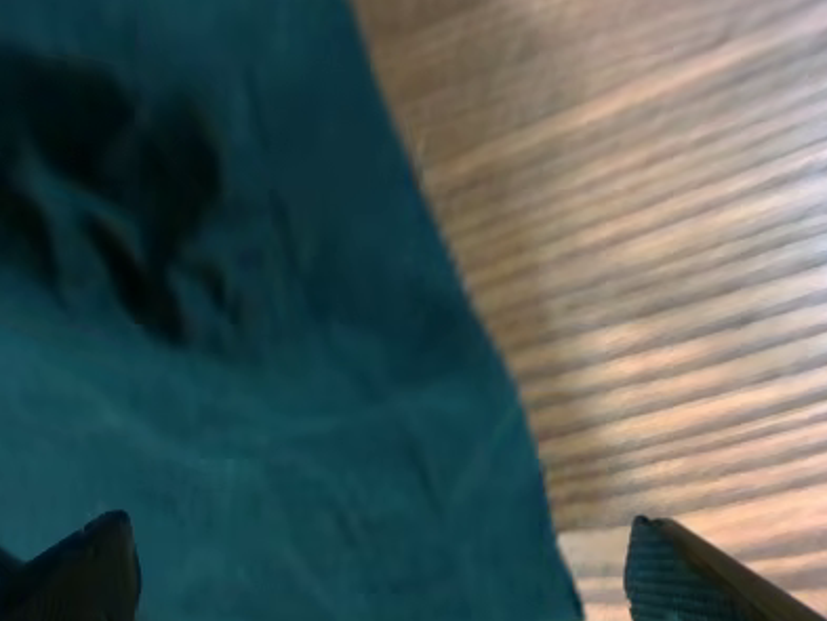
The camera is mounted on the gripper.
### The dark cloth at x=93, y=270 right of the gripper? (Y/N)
N

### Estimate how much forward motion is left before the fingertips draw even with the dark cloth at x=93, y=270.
Approximately 8.4 cm

